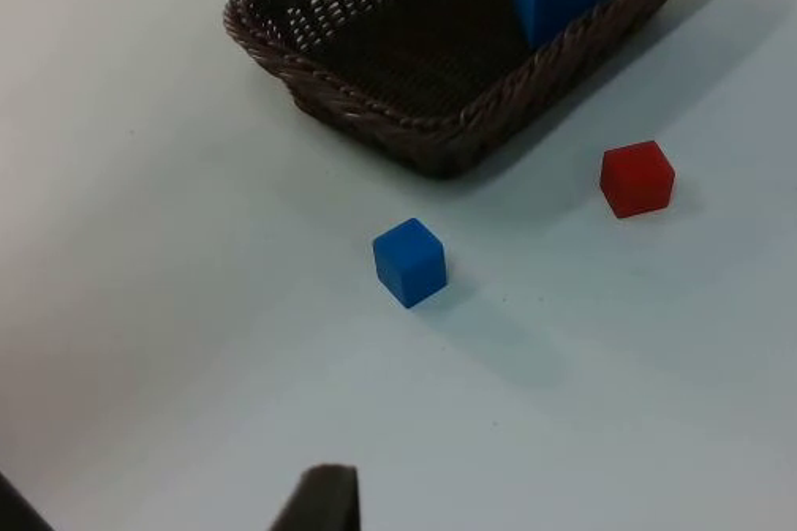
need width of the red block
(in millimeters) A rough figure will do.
Around 39 mm across.
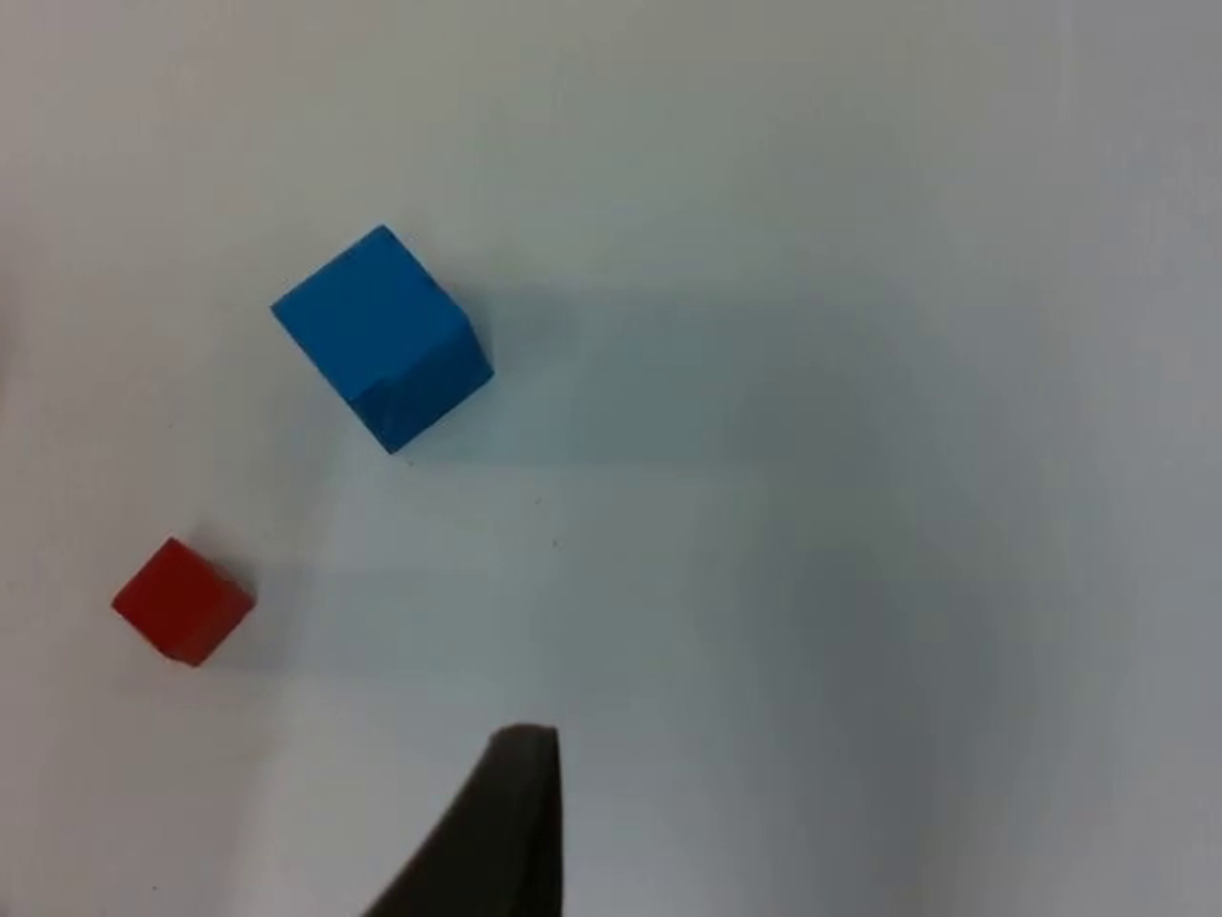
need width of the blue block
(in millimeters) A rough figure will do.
Around 66 mm across.
